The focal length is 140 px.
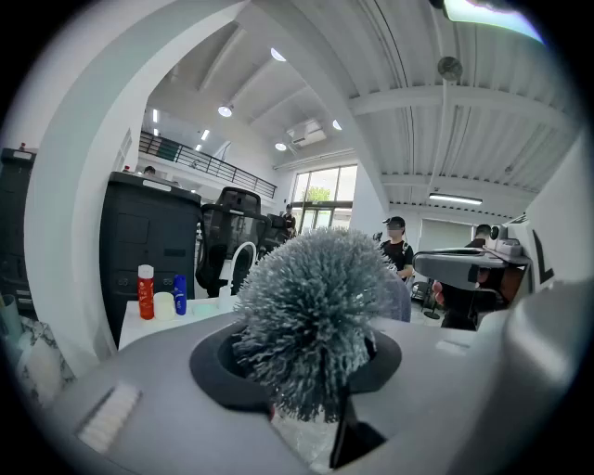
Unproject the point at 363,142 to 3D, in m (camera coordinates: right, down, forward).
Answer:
(0.882, -1.262, 1.555)

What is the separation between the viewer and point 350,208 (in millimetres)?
4456

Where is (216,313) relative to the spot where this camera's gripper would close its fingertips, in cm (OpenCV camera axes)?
(-38.5, 30.5, 45.1)

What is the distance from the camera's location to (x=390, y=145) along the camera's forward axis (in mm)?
1667

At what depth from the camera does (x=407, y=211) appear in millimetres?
3198

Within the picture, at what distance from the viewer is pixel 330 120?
3.578 metres

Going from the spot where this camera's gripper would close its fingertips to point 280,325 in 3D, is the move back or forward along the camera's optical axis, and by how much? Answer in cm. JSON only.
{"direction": "back", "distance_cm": 4.6}

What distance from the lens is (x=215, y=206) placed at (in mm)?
828

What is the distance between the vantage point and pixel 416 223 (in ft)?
10.060

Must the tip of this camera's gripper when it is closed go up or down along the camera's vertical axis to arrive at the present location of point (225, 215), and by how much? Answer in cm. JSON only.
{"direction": "up", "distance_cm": 19.5}

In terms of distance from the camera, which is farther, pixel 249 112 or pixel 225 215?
pixel 249 112

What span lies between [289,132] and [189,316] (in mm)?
5660

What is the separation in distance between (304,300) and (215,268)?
3.466 feet

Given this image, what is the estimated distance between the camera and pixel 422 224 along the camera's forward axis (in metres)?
3.093

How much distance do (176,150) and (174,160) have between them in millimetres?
394

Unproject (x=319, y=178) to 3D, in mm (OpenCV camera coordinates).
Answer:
(903, -2327, 5282)

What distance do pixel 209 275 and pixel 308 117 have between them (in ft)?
16.880

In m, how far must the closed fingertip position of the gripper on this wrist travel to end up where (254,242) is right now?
0.962

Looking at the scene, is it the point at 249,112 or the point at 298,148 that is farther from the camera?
the point at 298,148

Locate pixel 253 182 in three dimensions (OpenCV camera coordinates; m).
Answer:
(-1.792, -2.290, 5.488)

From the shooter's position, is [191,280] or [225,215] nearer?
[191,280]

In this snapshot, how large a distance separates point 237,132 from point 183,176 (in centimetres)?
251.6

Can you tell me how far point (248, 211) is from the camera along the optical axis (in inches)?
35.77

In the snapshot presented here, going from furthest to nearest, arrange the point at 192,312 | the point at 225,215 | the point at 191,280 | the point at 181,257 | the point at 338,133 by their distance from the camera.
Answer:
the point at 338,133, the point at 225,215, the point at 191,280, the point at 181,257, the point at 192,312

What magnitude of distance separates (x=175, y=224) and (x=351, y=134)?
200.3 cm

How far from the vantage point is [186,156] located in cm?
325.5

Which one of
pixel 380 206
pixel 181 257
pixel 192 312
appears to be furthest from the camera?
pixel 380 206
